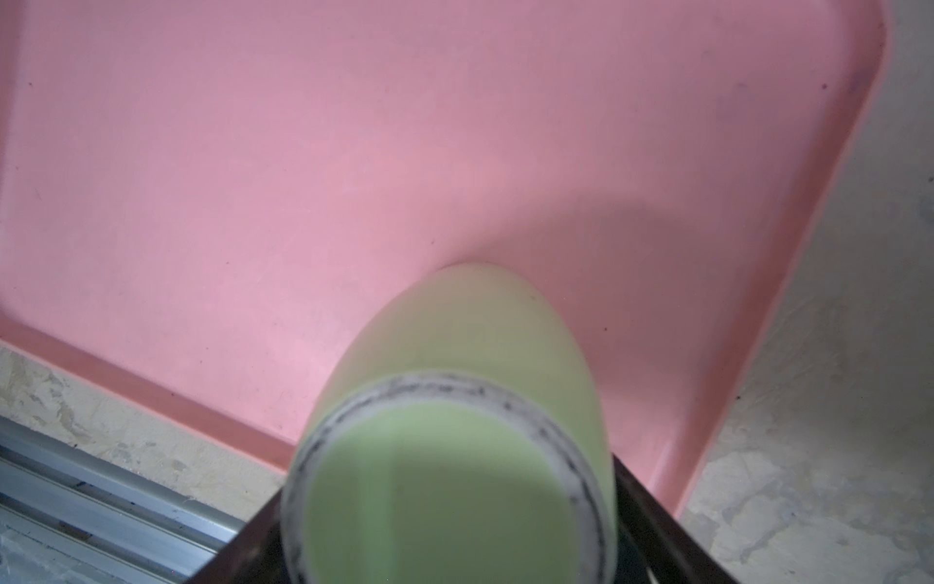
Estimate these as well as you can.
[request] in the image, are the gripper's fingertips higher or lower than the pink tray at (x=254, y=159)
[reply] lower
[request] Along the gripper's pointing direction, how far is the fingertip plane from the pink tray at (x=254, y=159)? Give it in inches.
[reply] about 4.3 inches
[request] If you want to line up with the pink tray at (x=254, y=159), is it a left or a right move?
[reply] left
